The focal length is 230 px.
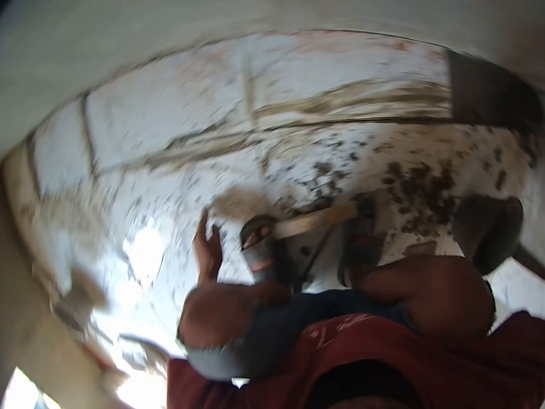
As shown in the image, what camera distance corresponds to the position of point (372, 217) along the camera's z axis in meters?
0.484

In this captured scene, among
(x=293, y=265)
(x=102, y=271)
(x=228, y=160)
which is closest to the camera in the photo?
(x=228, y=160)

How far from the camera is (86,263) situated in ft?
2.285

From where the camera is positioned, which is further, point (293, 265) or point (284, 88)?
point (293, 265)

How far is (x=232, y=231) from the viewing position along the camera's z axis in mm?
588

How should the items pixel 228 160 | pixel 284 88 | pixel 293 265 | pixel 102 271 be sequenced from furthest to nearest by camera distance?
pixel 102 271 > pixel 293 265 > pixel 228 160 > pixel 284 88

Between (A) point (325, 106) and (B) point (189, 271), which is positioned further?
(B) point (189, 271)

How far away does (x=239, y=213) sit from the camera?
0.572 metres

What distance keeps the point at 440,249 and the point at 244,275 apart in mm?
605

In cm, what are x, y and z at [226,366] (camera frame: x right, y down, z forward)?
(-4.8, 15.3, 17.9)

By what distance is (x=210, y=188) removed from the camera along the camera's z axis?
549 millimetres

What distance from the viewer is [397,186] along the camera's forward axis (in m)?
0.511

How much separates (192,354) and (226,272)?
1.488 feet

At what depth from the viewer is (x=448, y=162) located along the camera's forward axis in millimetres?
480

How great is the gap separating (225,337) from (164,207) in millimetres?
478

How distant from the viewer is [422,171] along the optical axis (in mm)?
494

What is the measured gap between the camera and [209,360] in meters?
0.182

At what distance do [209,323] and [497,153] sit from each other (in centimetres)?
84.1

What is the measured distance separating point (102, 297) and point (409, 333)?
1.090 m

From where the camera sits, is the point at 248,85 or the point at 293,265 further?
the point at 293,265

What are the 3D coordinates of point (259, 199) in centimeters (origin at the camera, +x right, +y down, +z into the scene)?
(-3.2, -1.3, 55.5)

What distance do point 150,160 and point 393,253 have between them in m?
0.709

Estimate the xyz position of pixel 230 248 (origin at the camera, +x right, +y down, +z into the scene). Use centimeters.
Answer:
(-11.3, 11.7, 60.8)
